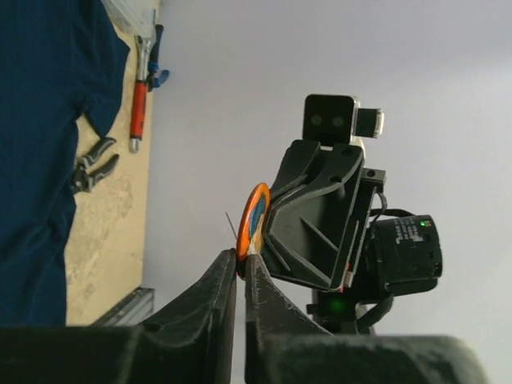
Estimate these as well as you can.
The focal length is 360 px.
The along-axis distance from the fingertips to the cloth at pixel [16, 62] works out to 10.6 in.
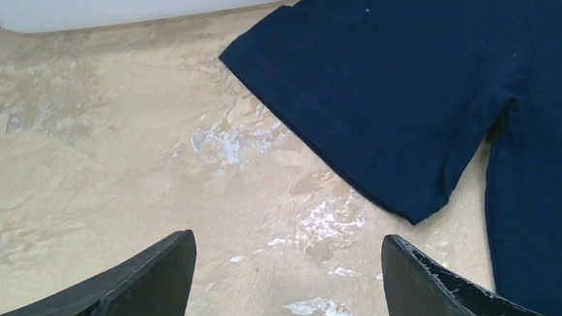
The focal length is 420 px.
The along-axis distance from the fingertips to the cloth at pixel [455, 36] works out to 5.8 in.
